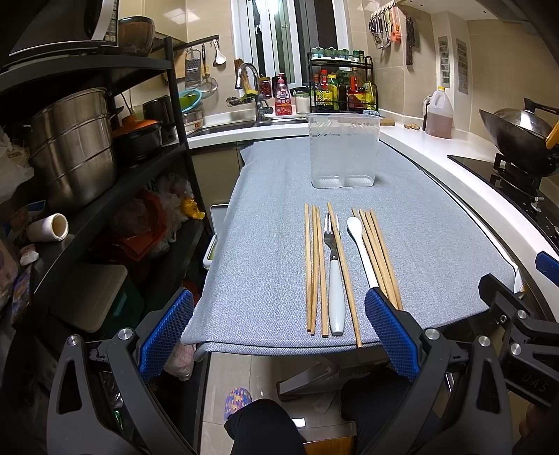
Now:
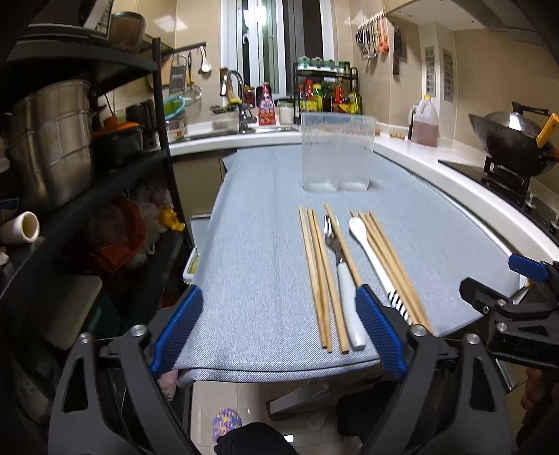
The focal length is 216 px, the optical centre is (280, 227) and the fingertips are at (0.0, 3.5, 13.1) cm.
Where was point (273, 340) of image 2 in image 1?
[268, 321]
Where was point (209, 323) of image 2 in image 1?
[220, 307]
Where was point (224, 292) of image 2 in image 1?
[234, 281]
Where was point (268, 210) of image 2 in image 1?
[278, 206]
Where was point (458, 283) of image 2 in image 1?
[444, 283]
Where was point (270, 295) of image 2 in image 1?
[270, 285]
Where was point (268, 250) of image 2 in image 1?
[273, 245]
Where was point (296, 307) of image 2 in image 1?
[290, 296]
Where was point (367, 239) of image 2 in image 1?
[361, 238]
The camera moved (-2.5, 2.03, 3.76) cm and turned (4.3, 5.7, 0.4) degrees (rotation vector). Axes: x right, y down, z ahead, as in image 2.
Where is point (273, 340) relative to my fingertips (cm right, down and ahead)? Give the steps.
Same point in image 1: (268, 321)
Lens distortion: noticeable, but triangulation still works here
With the camera's turn undone = (268, 321) rotated by (-4.3, -5.7, -0.4) degrees = (246, 342)
Disparity in x = 246 - 273 = -27 px
Pixels from centre = 246 - 280 = -34 px
Depth = (focal length * move right - pixels from centre * move ahead) / disparity = (216 * (-2.5) - (-34) * 3.76) / (-27) = (-540 - (-127.84)) / (-27) = -412.16 / (-27) = 15.3 cm
Right of the camera ≈ -0.6 cm
Down from the camera ≈ 8.8 cm
Offset = (right, down, depth) - fingertips = (-0.6, 8.8, 15.3) - (0.0, 3.5, 13.1) = (-0.6, 5.3, 2.2) cm
Between the fingers? no
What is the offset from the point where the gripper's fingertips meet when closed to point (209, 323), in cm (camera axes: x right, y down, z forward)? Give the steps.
Same point in image 1: (220, 307)
Lens distortion: too large to triangulate
Estimated depth ≈ 16.9 cm
Right of the camera ≈ -6.2 cm
Down from the camera ≈ 8.4 cm
Offset = (right, down, depth) - fingertips = (-6.2, 8.4, 16.9) - (0.0, 3.5, 13.1) = (-6.2, 4.9, 3.8) cm
Between the fingers? no
